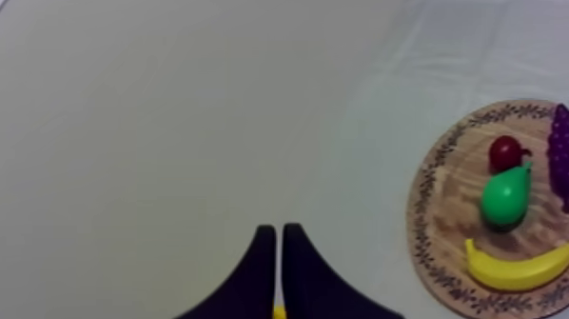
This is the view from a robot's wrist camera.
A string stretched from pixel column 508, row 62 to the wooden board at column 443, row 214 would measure 0.304 m.
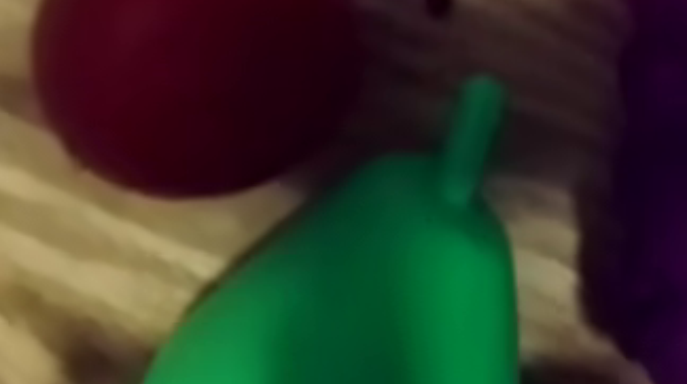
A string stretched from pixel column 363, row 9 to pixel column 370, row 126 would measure 0.022 m.
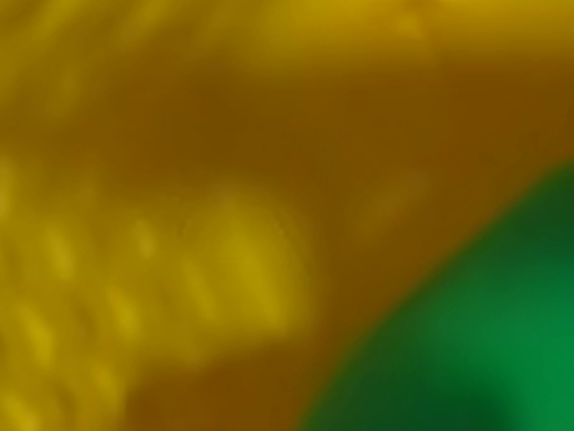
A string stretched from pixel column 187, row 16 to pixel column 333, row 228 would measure 0.062 m.
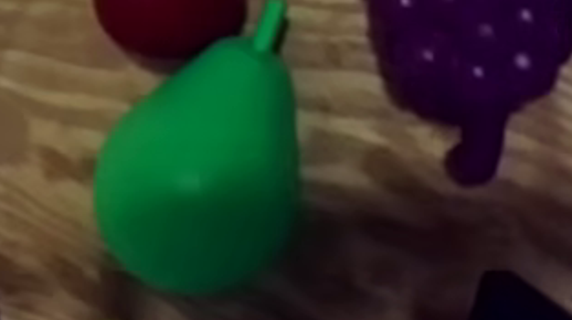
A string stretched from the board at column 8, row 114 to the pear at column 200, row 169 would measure 0.117 m.
